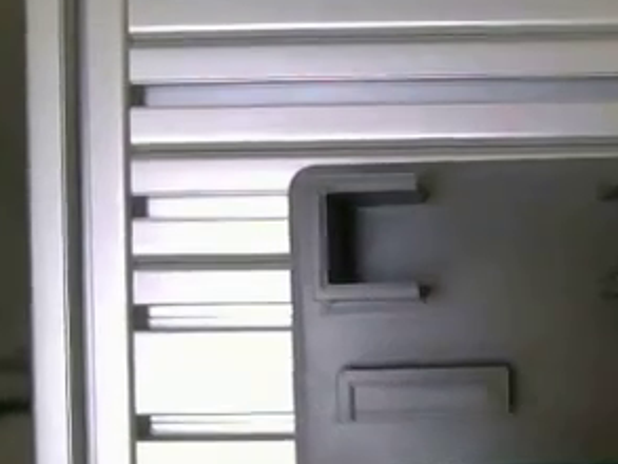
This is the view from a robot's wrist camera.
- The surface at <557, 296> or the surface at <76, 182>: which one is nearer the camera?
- the surface at <557, 296>
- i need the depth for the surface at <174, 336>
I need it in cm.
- approx. 30.7 cm
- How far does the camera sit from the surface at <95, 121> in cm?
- approx. 31.7 cm
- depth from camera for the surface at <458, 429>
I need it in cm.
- approx. 27.5 cm
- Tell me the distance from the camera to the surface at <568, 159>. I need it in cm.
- approx. 28.1 cm
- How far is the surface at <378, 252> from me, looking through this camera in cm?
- approx. 28.9 cm
